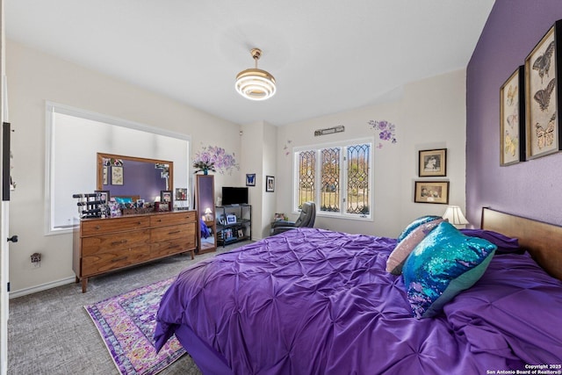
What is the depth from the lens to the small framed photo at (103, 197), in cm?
285.7
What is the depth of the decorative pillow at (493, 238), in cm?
126.5
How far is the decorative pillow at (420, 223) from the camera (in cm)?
184.4
